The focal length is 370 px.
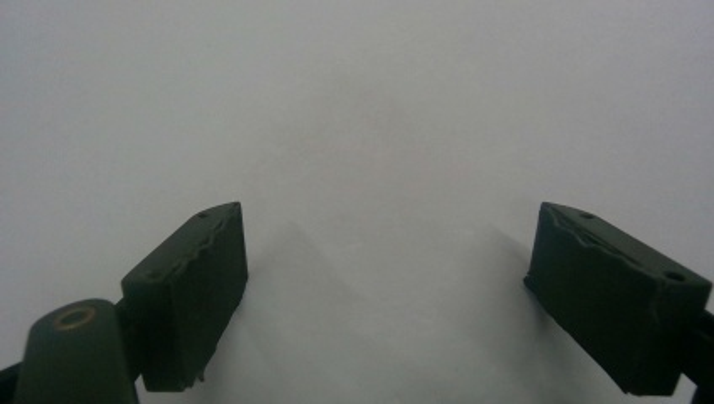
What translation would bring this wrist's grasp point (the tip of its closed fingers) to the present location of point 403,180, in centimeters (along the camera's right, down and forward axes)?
(0.6, -1.3, 0.7)

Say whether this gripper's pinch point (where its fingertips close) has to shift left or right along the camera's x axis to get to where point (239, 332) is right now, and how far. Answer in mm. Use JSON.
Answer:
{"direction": "left", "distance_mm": 40}

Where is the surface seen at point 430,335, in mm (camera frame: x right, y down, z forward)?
(20, 36, 97)

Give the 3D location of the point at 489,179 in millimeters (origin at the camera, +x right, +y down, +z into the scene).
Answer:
(43, -7, 119)

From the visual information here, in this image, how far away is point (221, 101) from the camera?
136 mm

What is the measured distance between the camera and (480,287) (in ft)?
0.338

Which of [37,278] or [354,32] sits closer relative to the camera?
[37,278]

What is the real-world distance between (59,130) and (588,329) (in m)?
0.171

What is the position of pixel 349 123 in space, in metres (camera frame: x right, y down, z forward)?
(-0.002, -0.028, 0.130)

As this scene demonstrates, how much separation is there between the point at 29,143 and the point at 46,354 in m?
0.116

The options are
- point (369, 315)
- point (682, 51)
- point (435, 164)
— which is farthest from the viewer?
point (682, 51)

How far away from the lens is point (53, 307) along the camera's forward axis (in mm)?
101

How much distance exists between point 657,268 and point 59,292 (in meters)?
0.143

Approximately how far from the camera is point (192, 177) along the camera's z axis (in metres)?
0.120

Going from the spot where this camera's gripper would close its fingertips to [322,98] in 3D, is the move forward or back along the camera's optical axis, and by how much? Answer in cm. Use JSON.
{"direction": "forward", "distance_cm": 2.3}

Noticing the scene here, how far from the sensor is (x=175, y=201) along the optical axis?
11.6cm

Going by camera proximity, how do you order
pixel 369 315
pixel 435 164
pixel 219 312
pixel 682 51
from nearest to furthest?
1. pixel 219 312
2. pixel 369 315
3. pixel 435 164
4. pixel 682 51

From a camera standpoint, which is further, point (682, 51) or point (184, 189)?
point (682, 51)

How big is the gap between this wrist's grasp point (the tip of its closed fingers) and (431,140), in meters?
0.035

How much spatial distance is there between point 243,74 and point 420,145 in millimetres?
74

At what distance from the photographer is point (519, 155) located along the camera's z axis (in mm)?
123

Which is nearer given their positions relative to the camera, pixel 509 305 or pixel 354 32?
pixel 509 305

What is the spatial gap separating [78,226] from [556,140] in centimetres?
15.9

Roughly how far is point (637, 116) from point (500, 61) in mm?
52

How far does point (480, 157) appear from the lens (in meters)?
0.123

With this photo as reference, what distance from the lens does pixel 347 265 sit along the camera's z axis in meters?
0.106

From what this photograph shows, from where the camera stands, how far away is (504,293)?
10.2 centimetres
